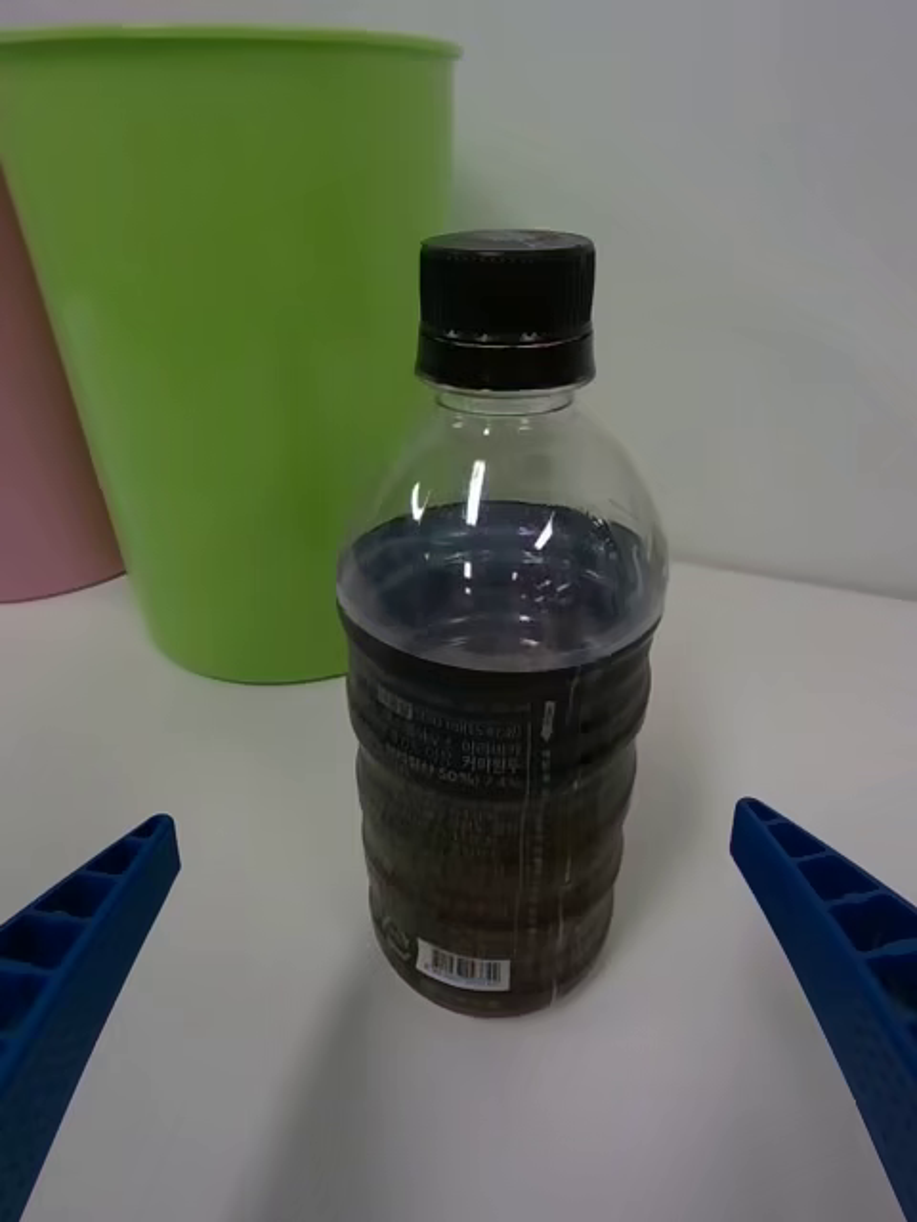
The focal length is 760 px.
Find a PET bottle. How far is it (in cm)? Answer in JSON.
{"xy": [501, 650], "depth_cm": 13.1}
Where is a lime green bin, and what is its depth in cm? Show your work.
Pixel: (239, 344)
Edges: (229, 29), (229, 680)
Apparent size = 680 − 29 = 651 px
True size ≈ 21.9 cm
Depth = focal length × true size / apparent size = 760 × 21.9 / 651 = 25.6 cm
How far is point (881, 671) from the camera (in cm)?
31.7
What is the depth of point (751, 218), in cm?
31.2
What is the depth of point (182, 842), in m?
0.25
